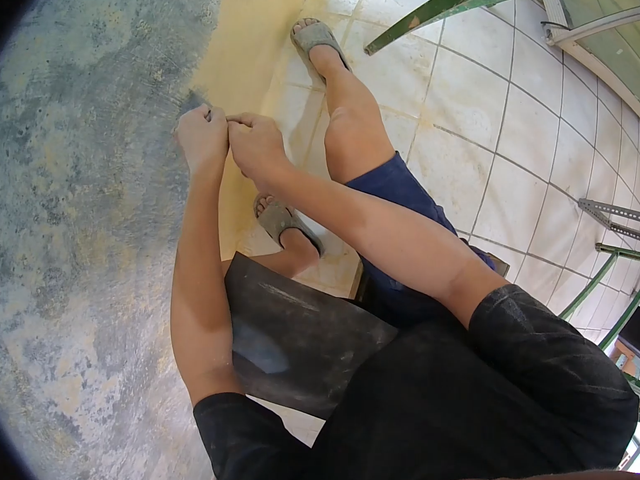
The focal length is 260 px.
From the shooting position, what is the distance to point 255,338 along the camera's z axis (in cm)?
33.6

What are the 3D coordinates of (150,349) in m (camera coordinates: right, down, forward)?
(-0.366, 0.228, 0.416)

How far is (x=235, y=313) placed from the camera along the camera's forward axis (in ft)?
1.065

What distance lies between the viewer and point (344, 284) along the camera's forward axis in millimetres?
884

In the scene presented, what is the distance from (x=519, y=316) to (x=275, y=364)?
330mm

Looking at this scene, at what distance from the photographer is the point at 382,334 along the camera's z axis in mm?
369

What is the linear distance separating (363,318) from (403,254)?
0.144 metres

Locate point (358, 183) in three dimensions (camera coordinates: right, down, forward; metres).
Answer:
(0.048, -0.072, 0.317)

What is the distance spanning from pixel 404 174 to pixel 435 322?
199mm

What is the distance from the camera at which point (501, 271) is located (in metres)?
0.463

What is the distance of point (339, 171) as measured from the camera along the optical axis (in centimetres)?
32.6

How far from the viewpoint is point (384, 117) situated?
699 mm

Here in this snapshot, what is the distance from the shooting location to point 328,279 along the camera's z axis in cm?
86.3

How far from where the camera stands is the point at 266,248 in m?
0.867

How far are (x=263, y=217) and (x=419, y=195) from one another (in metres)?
0.531

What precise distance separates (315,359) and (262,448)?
182mm

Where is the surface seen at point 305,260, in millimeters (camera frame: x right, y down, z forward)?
(-40, 56, 692)

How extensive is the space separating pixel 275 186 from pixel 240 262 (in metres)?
0.105
